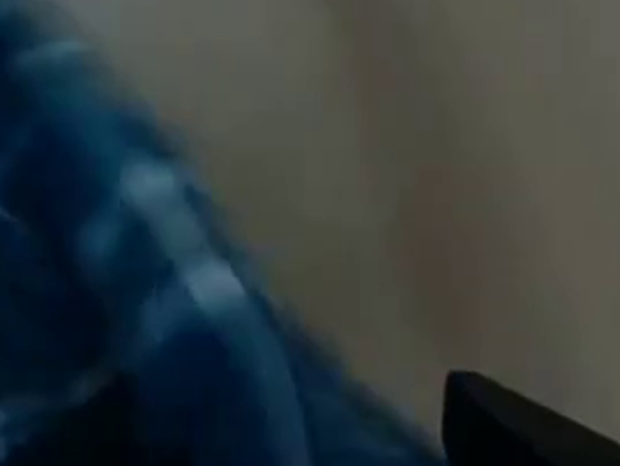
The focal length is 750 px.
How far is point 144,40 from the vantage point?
16.0 centimetres

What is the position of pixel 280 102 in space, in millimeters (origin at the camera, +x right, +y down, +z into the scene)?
(-7, -28, 165)

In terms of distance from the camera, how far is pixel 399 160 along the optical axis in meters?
0.170

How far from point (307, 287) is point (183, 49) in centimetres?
5.9

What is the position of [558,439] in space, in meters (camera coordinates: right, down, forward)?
(0.027, 0.023, 0.083)

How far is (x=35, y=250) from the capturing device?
12.6 cm

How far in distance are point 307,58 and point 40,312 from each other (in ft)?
0.260

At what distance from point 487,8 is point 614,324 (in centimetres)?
7.8

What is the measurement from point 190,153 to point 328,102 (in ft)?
0.106

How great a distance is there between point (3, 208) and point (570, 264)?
0.124m

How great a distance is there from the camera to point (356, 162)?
16.8cm

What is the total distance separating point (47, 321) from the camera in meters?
0.127

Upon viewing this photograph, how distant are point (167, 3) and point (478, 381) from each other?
104 mm

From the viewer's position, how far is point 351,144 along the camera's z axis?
0.168m

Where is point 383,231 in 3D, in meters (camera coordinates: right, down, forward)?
(0.016, 0.000, 0.170)

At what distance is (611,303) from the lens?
0.180 m

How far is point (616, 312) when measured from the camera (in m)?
0.180

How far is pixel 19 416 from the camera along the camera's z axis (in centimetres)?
12.9
